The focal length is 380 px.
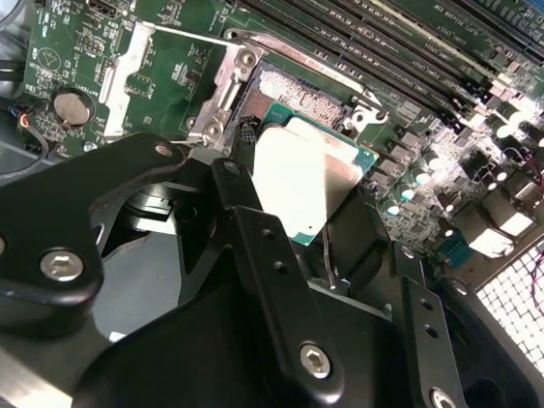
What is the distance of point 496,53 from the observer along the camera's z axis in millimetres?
196

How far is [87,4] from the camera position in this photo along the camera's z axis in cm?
18.9

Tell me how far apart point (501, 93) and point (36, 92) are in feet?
0.855

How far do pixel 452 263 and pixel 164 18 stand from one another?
0.247 metres

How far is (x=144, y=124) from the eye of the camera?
228 millimetres

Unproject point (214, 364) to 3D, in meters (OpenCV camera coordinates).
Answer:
(-0.010, 0.027, 0.066)

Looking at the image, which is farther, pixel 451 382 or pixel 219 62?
pixel 219 62

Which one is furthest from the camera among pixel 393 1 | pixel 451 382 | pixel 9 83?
pixel 9 83

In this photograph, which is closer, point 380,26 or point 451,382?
point 451,382

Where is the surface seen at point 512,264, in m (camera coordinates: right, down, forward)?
(0.152, 0.038, 0.240)

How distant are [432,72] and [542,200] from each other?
0.109 meters

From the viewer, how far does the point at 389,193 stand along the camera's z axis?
0.253m

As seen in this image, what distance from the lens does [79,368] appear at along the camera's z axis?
0.201 ft

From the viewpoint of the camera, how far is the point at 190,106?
0.723ft

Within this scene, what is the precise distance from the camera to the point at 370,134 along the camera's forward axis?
228mm

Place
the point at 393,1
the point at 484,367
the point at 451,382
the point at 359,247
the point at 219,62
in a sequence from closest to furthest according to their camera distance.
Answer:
the point at 451,382 → the point at 484,367 → the point at 359,247 → the point at 393,1 → the point at 219,62

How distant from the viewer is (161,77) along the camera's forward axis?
0.211 m

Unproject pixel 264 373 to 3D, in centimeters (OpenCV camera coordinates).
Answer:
(-0.1, 2.9, 6.6)

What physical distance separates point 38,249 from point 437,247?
0.270 m

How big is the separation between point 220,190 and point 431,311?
6.3 centimetres

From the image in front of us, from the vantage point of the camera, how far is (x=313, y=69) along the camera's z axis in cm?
20.3

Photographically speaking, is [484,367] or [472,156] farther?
[472,156]

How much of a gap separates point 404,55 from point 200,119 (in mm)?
115
